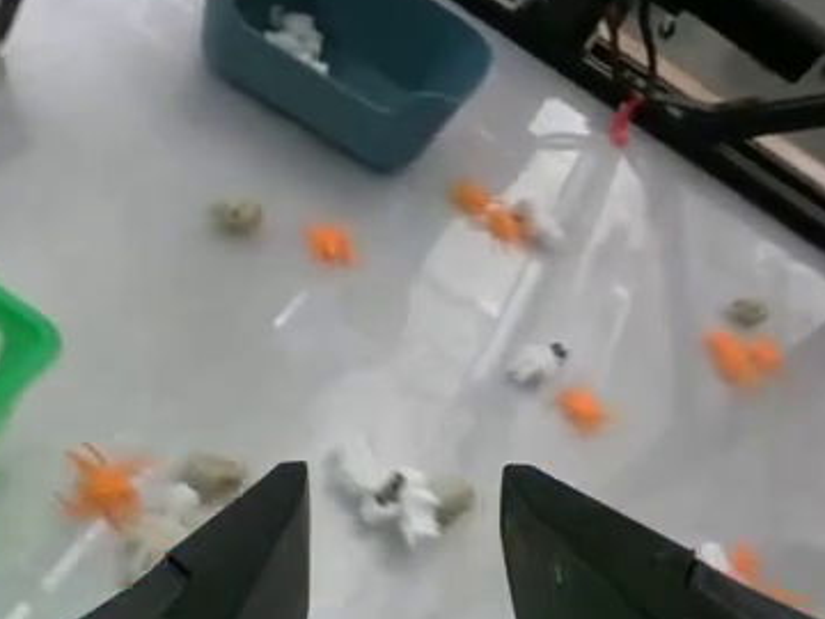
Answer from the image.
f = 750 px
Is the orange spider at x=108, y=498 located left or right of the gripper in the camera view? Left.
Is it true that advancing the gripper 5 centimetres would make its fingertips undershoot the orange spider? Yep.
